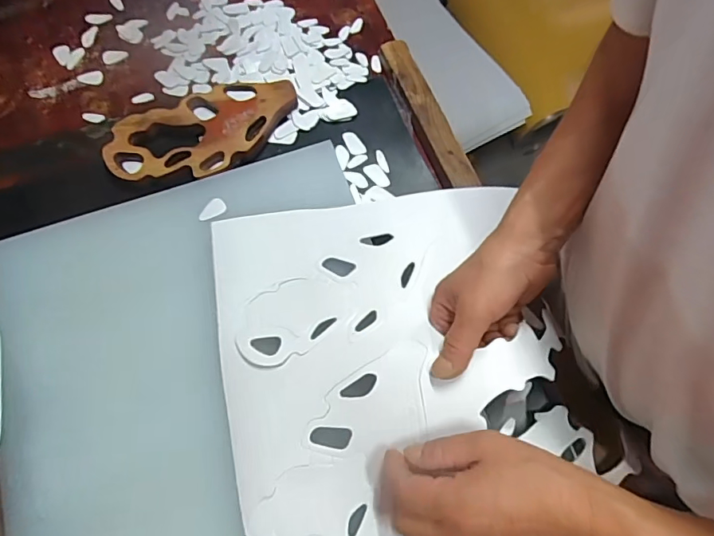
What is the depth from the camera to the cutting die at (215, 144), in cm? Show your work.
Edge pixels: (105, 166), (297, 101)
True size across the view ≈ 23.9 cm
Size in the image = √((297 − 105)² + (166 − 101)²) = 203 px
Focal length ≈ 490 px
Distance from the camera = focal length × true size / size in the image = 490 × 23.9 / 203 = 57.7 cm
